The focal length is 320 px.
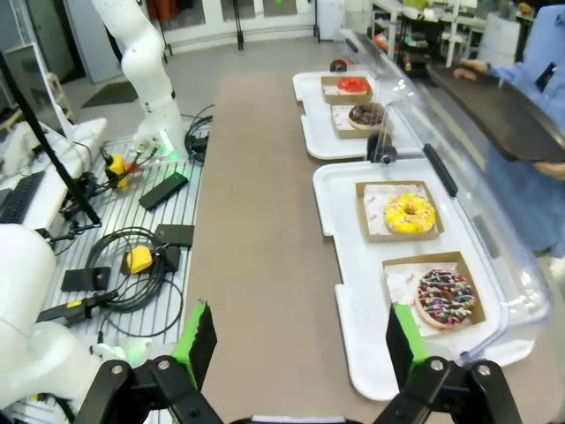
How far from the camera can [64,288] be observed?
0.67 m

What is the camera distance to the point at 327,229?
54.4 centimetres

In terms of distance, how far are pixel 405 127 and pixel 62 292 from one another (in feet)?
2.82

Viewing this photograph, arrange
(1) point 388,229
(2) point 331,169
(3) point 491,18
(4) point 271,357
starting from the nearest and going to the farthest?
(4) point 271,357, (1) point 388,229, (2) point 331,169, (3) point 491,18

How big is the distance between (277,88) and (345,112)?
0.27 m

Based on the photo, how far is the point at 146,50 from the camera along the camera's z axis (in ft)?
2.42

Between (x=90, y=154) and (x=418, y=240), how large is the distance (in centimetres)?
109.1

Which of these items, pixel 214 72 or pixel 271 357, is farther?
pixel 214 72

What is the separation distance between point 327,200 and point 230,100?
1.716ft

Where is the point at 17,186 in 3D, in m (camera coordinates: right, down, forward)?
(-0.981, -0.118, 0.863)

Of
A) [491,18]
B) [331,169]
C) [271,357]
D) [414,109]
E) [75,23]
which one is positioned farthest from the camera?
[75,23]

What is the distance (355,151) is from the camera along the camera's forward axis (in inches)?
27.32

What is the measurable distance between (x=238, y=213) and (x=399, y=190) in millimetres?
320

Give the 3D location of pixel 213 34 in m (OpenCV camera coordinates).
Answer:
(-0.977, -2.442, 3.664)

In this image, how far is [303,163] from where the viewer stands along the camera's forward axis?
2.305 feet

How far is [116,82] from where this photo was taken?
348.2 centimetres

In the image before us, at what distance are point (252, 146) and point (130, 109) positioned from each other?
107.68 inches

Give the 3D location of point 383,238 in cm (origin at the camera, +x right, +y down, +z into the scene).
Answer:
(16.7, 3.3, 53.8)

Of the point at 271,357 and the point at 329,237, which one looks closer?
the point at 271,357

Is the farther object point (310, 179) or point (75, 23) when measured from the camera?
point (75, 23)

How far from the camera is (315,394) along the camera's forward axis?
387mm

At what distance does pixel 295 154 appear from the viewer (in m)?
0.73

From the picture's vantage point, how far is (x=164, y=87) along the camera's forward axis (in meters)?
0.85
